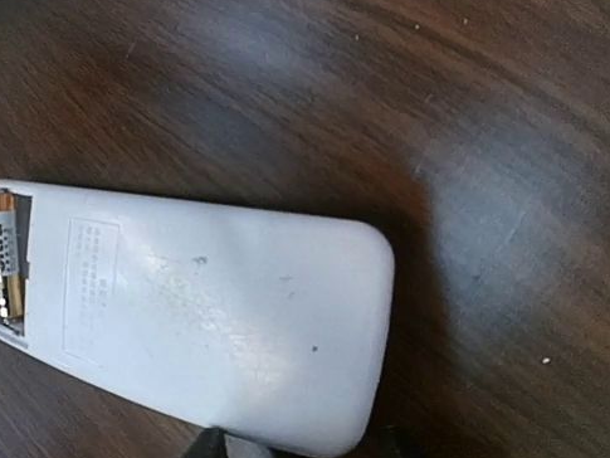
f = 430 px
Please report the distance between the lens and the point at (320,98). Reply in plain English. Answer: Maybe 4.1 inches.
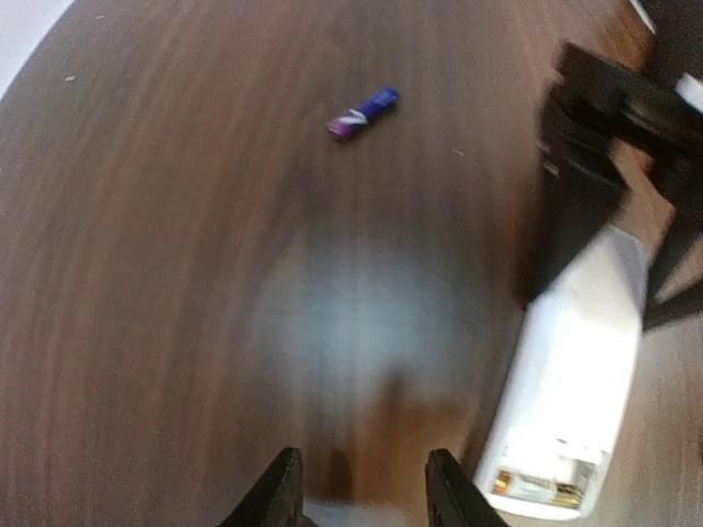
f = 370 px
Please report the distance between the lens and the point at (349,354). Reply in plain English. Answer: Maybe 6.1 inches.
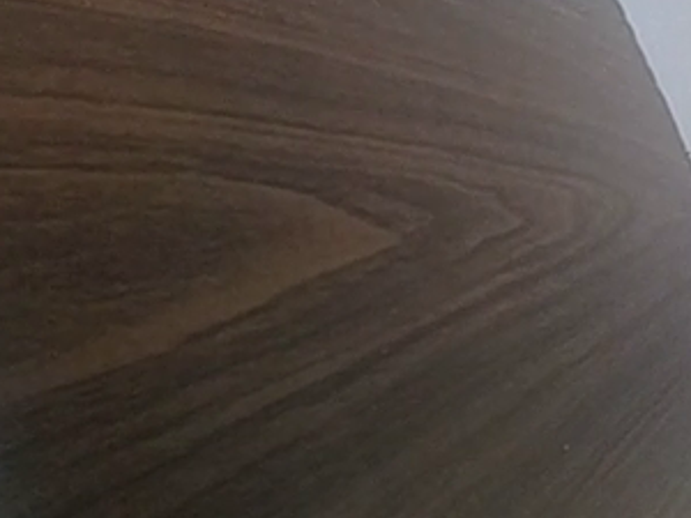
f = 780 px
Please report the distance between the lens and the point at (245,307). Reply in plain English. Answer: Maybe 6.0 inches.
